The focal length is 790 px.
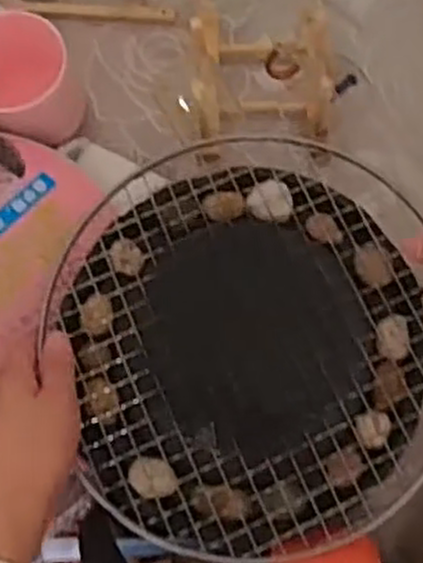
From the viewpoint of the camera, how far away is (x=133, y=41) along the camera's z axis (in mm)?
681

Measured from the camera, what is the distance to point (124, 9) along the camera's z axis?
0.69 metres

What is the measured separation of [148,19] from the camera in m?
0.69

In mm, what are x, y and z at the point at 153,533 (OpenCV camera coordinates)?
(-33, 151, 495)

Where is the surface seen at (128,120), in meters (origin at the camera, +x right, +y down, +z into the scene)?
(-0.069, -0.137, 0.658)

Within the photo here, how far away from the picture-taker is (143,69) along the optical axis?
67.1 cm

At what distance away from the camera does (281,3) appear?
672 mm

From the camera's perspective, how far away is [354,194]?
642 mm

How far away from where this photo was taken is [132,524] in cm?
49.3

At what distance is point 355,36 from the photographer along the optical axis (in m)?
0.66

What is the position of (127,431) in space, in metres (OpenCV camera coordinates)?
(-0.052, 0.093, 0.513)

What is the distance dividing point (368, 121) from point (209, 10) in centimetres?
16.6

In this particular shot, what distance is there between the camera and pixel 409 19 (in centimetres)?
67.1

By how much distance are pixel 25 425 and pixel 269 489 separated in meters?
0.15

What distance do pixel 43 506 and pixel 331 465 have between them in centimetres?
17.4
